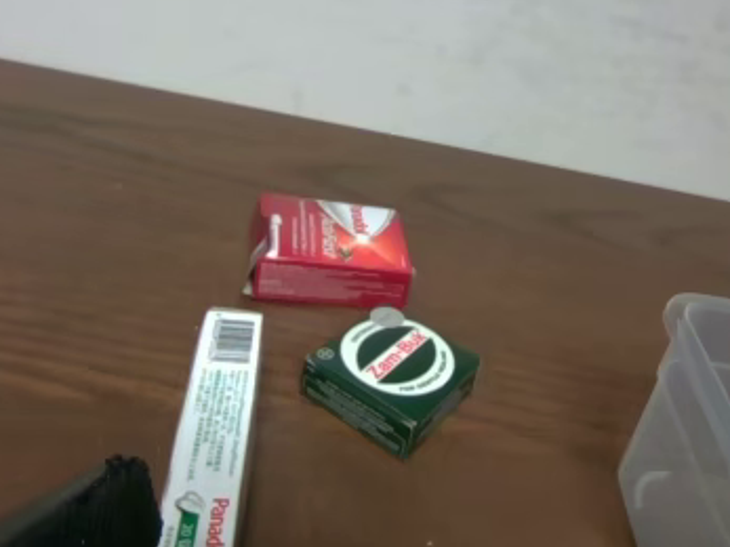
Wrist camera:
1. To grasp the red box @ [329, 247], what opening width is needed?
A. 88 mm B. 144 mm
A
